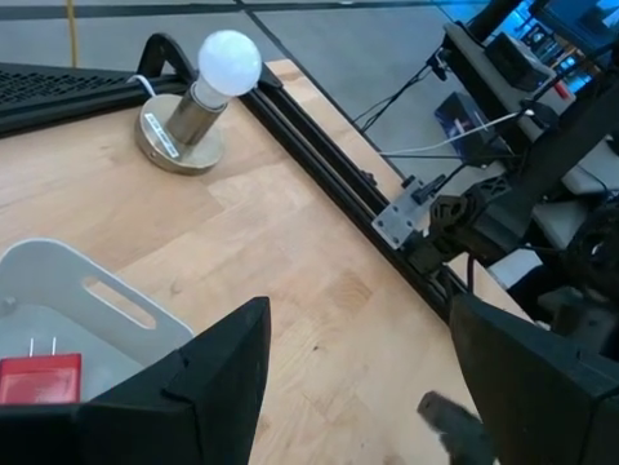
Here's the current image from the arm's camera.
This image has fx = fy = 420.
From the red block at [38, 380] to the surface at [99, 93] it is 29.6 cm.
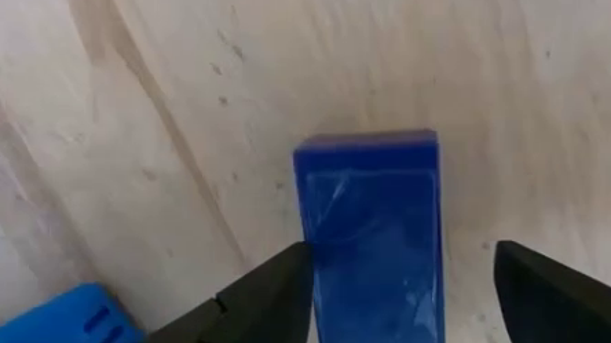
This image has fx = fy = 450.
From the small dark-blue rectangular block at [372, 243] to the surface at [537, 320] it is 4.0 cm.
